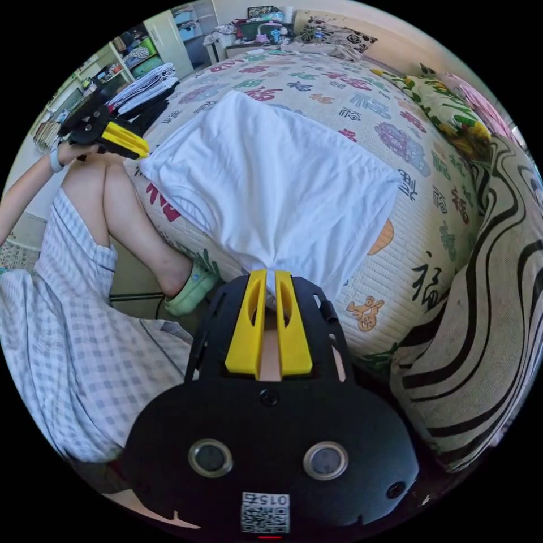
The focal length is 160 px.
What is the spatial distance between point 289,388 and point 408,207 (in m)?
0.375

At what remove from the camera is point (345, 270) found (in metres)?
0.223

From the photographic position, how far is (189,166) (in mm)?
260

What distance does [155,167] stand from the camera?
26.8 centimetres

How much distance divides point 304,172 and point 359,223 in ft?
0.428

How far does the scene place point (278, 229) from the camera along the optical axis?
0.237m

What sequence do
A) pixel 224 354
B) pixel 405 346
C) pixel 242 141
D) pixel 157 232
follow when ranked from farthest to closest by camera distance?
pixel 157 232 > pixel 242 141 > pixel 405 346 > pixel 224 354

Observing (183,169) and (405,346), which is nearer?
(405,346)

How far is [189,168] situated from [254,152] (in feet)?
0.452

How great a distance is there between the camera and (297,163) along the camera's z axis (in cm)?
24.8

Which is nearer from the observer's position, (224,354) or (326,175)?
(224,354)

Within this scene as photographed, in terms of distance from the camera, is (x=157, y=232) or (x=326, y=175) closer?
(x=326, y=175)

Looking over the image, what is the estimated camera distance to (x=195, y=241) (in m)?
0.275

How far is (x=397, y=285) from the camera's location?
0.731ft

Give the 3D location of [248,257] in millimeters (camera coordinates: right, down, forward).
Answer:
(-37, -28, 239)

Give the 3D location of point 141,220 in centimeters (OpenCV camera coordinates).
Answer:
(-30.1, -12.5, 27.9)

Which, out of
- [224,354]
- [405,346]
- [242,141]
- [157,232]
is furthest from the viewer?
[157,232]

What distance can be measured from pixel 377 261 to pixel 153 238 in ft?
1.501

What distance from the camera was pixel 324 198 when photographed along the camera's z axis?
0.241 metres

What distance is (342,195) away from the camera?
24.0 cm

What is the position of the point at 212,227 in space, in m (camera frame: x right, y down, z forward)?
(-0.100, -0.080, 0.248)

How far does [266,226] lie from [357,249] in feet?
0.491

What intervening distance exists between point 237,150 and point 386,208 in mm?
305
